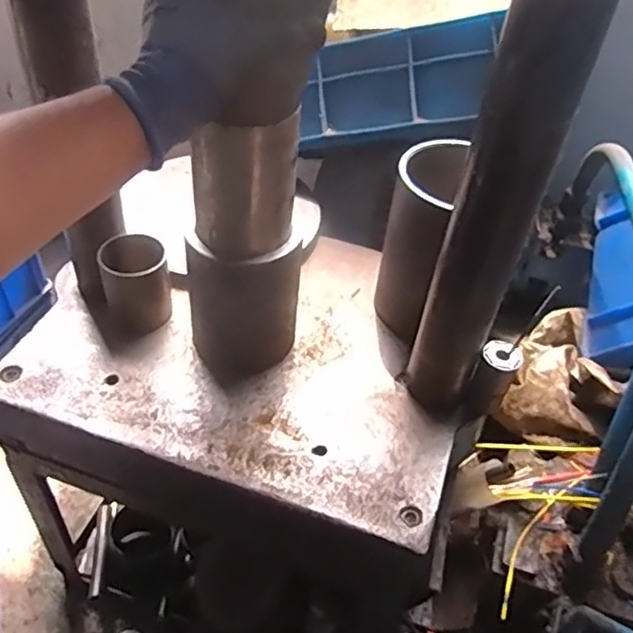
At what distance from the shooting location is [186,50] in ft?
1.334

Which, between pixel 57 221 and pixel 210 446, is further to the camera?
pixel 210 446

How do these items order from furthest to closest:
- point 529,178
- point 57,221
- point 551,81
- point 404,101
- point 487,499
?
point 404,101, point 487,499, point 529,178, point 551,81, point 57,221

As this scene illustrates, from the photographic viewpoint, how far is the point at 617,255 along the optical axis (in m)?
0.849

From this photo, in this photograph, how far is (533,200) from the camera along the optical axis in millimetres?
493

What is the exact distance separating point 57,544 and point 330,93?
70.4 centimetres

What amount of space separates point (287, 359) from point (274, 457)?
12.4 centimetres

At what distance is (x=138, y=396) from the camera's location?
632 mm

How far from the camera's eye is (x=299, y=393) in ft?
2.136

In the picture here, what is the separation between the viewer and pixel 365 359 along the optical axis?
0.690m

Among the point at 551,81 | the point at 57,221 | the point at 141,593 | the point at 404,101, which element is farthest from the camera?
the point at 141,593

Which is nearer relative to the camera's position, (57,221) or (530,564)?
(57,221)

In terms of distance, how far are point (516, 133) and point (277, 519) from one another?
562 millimetres

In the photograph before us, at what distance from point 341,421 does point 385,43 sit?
1.531 feet

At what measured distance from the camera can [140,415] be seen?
616 mm

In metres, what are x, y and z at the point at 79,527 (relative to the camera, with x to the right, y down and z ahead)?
(-0.373, 0.331, 0.989)

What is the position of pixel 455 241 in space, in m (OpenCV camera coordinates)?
(0.118, -0.064, 0.533)

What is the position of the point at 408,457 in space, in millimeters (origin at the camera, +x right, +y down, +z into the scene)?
(89, 135, 605)

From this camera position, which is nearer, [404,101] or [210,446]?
[210,446]

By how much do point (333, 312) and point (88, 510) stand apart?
56.7 cm

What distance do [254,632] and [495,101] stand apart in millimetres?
704

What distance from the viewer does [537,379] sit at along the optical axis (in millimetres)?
772

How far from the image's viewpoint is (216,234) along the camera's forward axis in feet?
1.832
